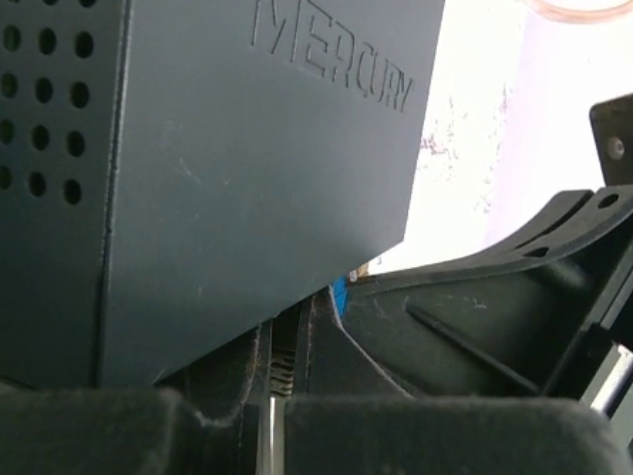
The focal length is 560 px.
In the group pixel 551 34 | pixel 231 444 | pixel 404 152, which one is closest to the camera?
pixel 231 444

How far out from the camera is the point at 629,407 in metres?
0.168

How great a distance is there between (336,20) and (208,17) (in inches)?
1.67

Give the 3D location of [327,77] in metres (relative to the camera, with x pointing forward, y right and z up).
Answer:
(0.106, 0.002, 0.031)

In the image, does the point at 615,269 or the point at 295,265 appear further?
the point at 615,269

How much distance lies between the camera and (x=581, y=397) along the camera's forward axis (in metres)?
0.167

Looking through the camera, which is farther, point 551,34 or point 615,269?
point 551,34

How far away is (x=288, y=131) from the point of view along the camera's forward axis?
95 millimetres

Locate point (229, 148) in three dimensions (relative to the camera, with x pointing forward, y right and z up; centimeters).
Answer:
(7.9, -1.2, 1.3)

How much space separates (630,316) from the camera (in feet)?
0.603

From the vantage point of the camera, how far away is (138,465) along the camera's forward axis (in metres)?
0.034

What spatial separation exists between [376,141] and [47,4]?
0.095m

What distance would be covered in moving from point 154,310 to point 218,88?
3.0 cm

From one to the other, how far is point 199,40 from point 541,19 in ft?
2.100

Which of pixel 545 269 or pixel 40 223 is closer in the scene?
pixel 40 223

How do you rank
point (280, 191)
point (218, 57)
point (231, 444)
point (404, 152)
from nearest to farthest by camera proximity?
point (231, 444)
point (218, 57)
point (280, 191)
point (404, 152)

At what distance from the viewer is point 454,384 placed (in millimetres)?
185

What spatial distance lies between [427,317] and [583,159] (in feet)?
1.659

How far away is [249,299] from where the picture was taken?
0.095m

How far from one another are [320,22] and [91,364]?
0.068m

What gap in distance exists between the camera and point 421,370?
0.184 meters

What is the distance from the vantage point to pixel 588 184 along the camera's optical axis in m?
0.603

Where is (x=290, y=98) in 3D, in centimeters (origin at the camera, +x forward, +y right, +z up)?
(9.3, -0.4, 2.3)
